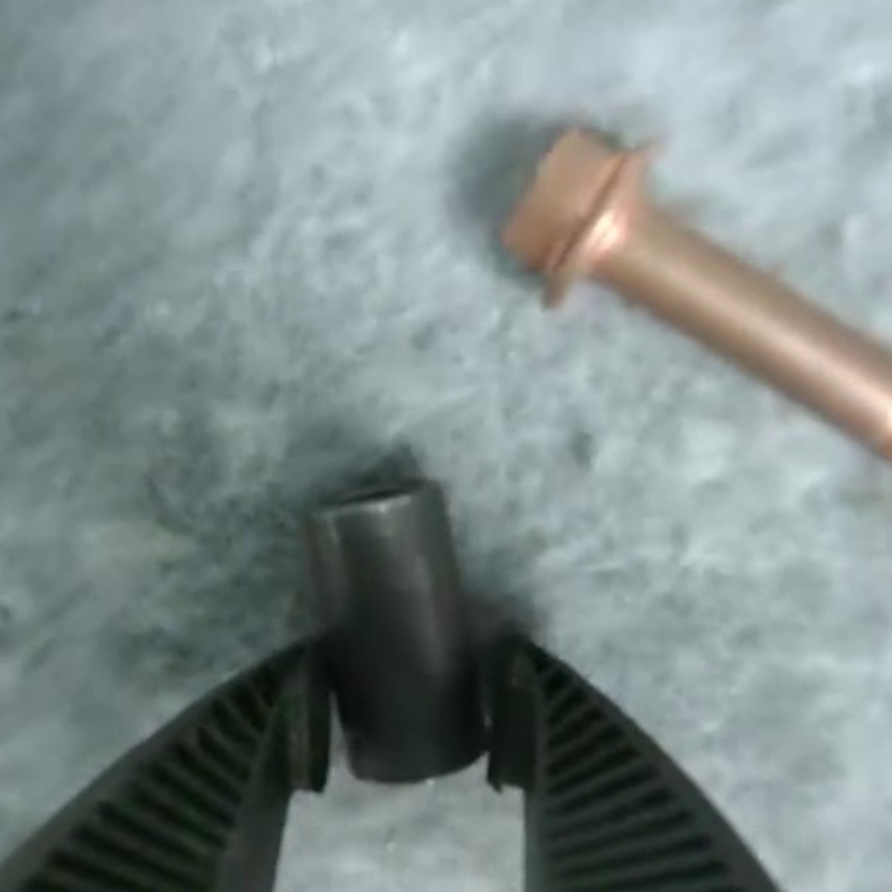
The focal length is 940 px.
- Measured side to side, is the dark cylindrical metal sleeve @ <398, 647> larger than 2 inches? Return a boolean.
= False
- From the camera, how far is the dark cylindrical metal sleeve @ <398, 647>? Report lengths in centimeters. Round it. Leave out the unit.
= 11
